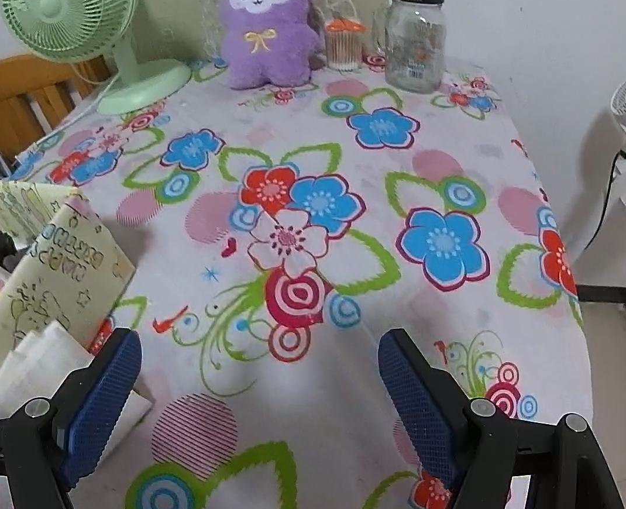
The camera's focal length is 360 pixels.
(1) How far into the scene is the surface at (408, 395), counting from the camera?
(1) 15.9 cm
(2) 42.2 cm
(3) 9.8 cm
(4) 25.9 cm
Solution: (3)
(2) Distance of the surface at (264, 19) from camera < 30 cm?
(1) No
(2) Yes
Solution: (1)
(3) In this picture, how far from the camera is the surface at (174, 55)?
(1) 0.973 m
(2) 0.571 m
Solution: (2)
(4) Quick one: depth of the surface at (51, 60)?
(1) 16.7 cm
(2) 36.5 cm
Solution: (2)
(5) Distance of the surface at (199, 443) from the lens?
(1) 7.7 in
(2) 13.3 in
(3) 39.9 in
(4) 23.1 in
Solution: (1)
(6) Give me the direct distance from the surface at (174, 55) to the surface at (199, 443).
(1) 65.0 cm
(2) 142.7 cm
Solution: (1)
